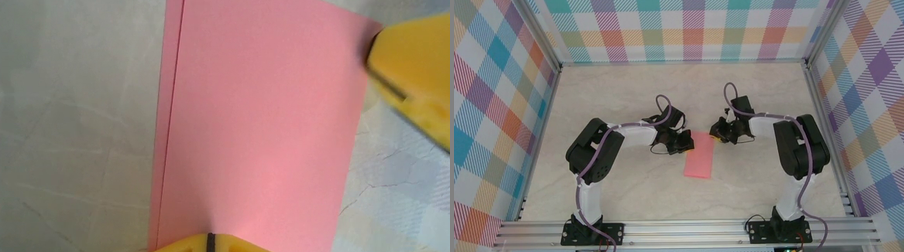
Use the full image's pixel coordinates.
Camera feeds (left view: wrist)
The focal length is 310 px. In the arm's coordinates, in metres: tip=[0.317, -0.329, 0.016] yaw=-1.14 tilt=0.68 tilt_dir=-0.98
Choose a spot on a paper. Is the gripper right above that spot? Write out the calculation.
Paper: at (259, 105)
Spot straight below the gripper: (205, 247)
Error right in the picture ≈ 0.020 m
Error up in the picture ≈ 0.043 m
Picture right, in the arm's axes = (cos(yaw), sin(yaw)) = (cos(-1.14), sin(-1.14)) = (0.418, -0.909)
Picture up, in the arm's axes = (-sin(yaw), cos(yaw)) = (0.909, 0.418)
Move = error right × picture right + error up × picture up = 0.020 × (0.418, -0.909) + 0.043 × (0.909, 0.418) = (0.047, 0.000) m
New position = tip + move = (0.317, -0.329) + (0.047, 0.000) = (0.364, -0.329) m
Length of the move = √(0.047² + 0.000²) = 0.047 m
Lined up (within 0.02 m)? 0.047 ≥ 0.02, so no
